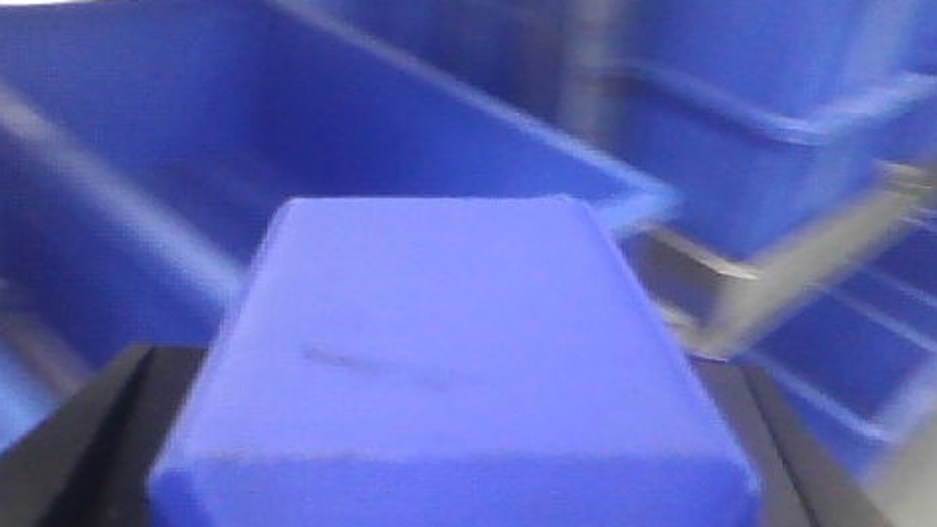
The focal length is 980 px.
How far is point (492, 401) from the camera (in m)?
0.08
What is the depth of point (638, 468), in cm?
7.1
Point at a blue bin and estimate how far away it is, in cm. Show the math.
Position in the image: (424, 403)
Edge pixels: (157, 465), (747, 465)
Apparent size = 747 - 157 = 590 px
Physical size ≈ 4.3 cm
Depth = focal length * physical size / apparent size = 980 * 4.3 / 590 = 7.1 cm
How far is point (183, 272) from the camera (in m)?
0.48
